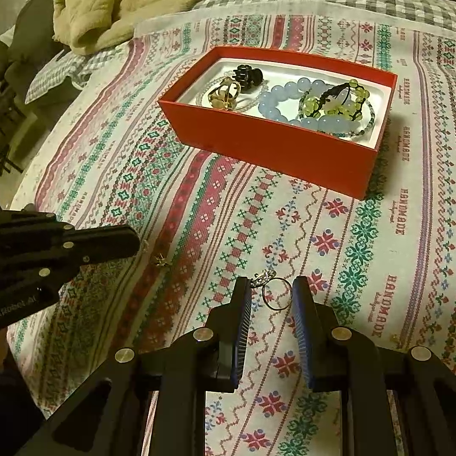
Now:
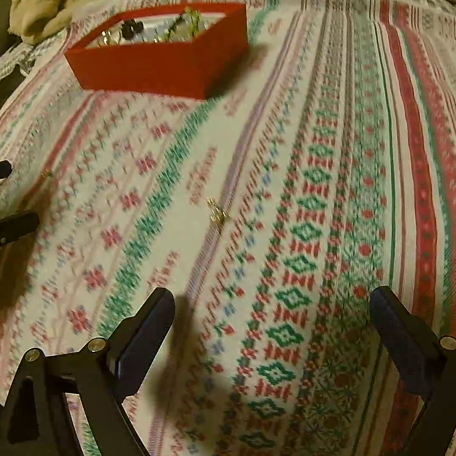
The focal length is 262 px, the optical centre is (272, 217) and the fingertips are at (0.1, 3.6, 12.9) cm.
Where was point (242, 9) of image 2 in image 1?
[390, 82]
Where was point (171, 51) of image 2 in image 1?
[340, 148]
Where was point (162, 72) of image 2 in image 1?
[316, 162]
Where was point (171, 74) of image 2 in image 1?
[328, 168]
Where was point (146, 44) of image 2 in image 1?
[299, 129]
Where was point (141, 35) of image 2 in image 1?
[266, 93]
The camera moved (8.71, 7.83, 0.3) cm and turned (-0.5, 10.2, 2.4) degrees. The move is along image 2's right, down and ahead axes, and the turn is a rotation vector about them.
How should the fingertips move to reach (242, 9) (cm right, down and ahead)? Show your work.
Same point in image 1: (390, 82)
Lens distortion: too large to triangulate
Depth by eye ≈ 18.1 cm
Right of the camera ≈ -2.7 cm
Down from the camera ≈ -18.8 cm
Offset = (right, down, depth) - fingertips = (-2.7, -18.8, 18.1) - (0.1, 3.6, 12.9) = (-2.8, -22.4, 5.2) cm
Between the fingers? no
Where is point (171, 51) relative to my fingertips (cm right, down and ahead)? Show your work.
Same point in image 1: (340, 148)
Lens distortion: too large to triangulate
Depth by eye ≈ 15.4 cm
Right of the camera ≈ -7.5 cm
Down from the camera ≈ -12.3 cm
Offset = (right, down, depth) - fingertips = (-7.5, -12.3, 15.4) - (0.1, 3.6, 12.9) = (-7.6, -15.9, 2.5) cm
Between the fingers? no
